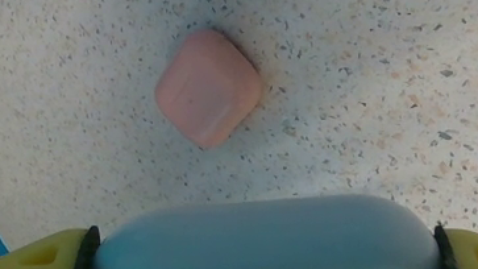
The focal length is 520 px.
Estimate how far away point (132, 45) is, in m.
0.284
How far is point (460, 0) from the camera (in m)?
0.173
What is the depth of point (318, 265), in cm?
7.3
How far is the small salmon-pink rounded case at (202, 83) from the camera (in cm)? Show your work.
Actual span ~ 4.3 cm
Opposite edges: (174, 56), (241, 120)
Span in pixels = sqrt((241 - 174)**2 + (120 - 56)**2) = 93 px
Distance = focal length * actual span / span in pixels = 520 * 4.3 / 93 = 24.0 cm
